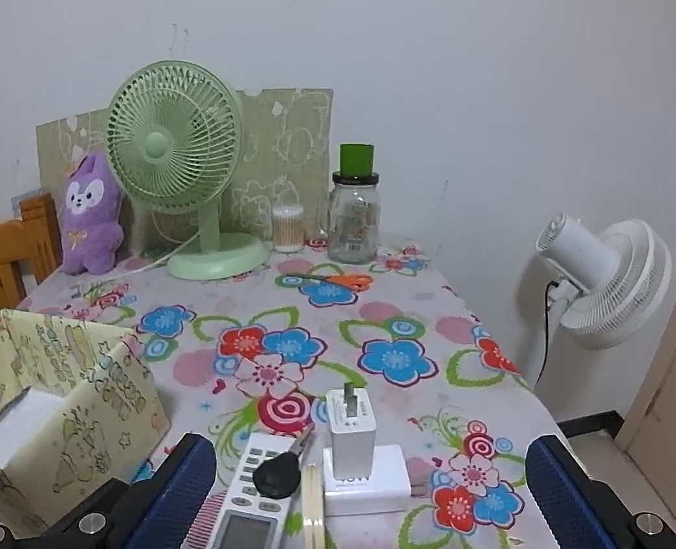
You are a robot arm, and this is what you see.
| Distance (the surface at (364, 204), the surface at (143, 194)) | 325mm. |
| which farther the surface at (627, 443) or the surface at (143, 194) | The surface at (627, 443). |
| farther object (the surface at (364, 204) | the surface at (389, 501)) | The surface at (364, 204). |
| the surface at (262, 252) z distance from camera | 639mm. |
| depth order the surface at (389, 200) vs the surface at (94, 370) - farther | The surface at (389, 200). |
